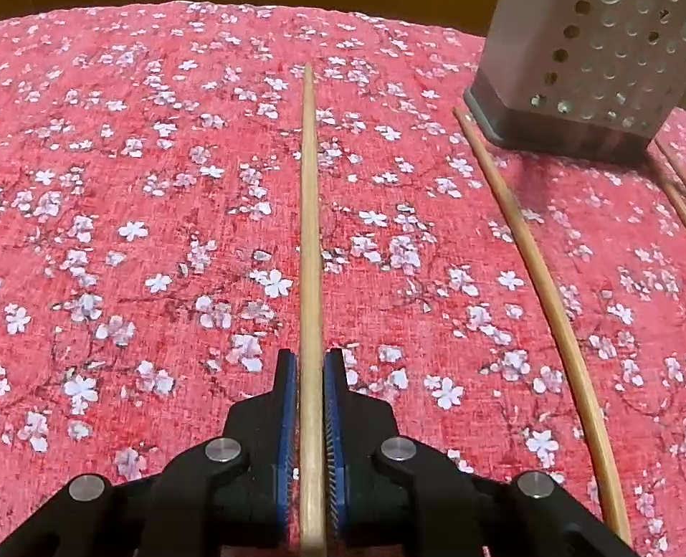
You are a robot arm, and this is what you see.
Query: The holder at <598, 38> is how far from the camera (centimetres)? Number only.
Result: 17
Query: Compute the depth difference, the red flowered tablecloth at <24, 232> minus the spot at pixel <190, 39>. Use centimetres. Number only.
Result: -11
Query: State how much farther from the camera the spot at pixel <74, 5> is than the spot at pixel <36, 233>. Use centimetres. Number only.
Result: 86
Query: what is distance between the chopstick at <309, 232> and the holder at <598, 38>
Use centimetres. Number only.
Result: 17
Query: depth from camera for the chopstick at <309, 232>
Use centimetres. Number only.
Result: 16
